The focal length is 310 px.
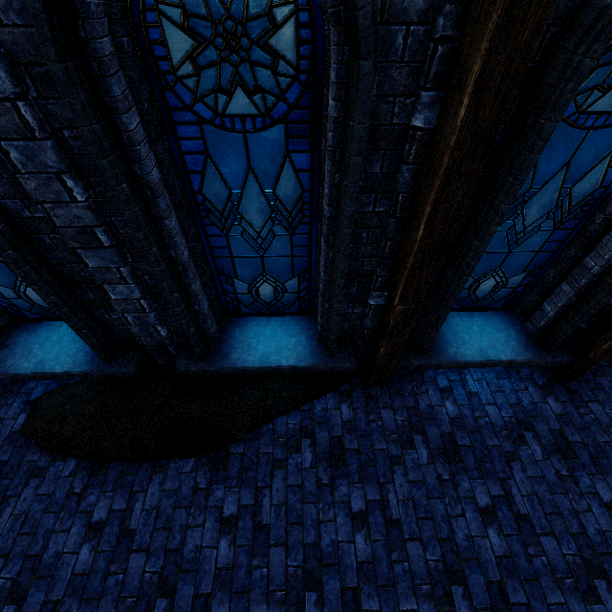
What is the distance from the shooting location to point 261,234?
3402 mm

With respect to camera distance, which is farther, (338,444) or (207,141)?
(338,444)

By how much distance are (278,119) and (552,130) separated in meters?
1.95

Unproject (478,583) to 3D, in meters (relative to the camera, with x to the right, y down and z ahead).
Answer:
(1.79, 2.88, 3.17)

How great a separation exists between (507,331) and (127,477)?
5442 mm

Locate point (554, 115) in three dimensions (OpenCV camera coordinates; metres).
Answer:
(1.58, -1.22, 1.95)

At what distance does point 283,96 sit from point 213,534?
14.5 feet

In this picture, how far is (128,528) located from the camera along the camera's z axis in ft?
11.4

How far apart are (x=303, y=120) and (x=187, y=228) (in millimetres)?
1545

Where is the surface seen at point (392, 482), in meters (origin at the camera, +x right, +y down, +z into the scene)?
(1.06, 2.17, 3.76)

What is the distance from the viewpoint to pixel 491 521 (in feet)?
11.5

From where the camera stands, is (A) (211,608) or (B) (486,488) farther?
(B) (486,488)

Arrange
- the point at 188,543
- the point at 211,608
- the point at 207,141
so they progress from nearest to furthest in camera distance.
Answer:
1. the point at 207,141
2. the point at 211,608
3. the point at 188,543

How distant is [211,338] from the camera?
4.10 m

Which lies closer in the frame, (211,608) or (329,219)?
(329,219)

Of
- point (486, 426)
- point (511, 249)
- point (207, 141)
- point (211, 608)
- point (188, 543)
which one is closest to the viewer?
point (207, 141)

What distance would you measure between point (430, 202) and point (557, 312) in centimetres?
296

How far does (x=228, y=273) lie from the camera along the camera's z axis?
12.6 ft

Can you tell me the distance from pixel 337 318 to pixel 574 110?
2754mm

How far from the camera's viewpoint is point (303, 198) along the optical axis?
3080 millimetres

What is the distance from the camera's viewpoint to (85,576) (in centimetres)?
320

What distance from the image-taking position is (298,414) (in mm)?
4297

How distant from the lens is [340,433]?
13.6 ft
